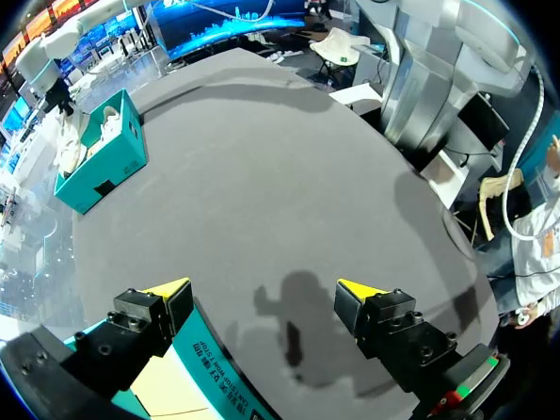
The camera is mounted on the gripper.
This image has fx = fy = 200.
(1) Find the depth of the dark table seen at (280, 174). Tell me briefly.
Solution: About 43.8 cm from the camera.
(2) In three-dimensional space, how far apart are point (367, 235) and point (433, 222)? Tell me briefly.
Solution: approx 20.1 cm
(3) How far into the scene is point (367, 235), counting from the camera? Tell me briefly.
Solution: 37.5 cm from the camera.
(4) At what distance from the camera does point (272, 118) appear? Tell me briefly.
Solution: Estimated at 52.0 cm.
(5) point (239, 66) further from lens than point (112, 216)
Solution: yes
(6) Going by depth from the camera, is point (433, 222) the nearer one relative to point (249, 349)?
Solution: no
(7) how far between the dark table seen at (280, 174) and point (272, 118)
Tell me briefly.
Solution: Best guess: 19.9 cm.
